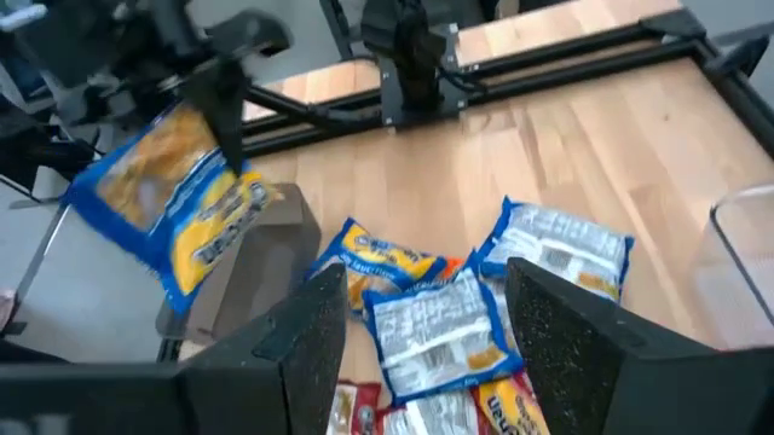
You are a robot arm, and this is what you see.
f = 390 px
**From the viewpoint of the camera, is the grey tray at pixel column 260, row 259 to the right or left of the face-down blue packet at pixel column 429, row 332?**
left

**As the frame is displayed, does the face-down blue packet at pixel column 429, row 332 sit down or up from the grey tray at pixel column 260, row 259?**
down

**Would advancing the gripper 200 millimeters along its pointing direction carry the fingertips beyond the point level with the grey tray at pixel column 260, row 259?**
no

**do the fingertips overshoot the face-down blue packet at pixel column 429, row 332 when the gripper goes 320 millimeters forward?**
yes

